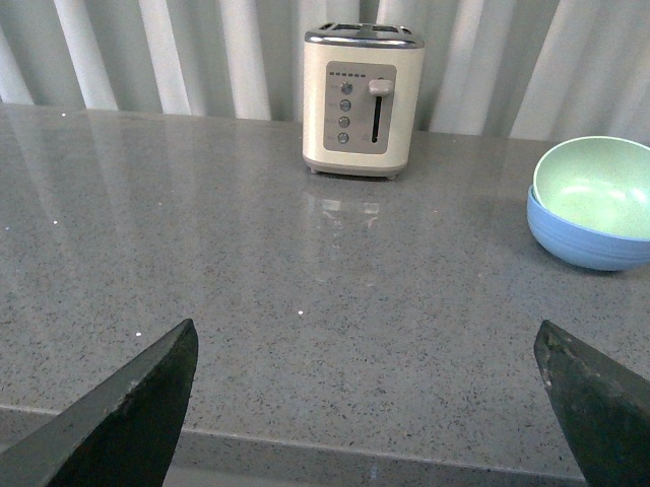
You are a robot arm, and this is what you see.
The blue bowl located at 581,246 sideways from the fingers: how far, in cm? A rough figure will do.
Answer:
23 cm to the right
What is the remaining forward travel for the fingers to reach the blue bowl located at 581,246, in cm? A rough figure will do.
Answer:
About 25 cm
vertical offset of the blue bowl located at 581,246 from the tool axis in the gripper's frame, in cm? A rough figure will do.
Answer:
11 cm down
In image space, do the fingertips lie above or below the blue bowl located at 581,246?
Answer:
Below
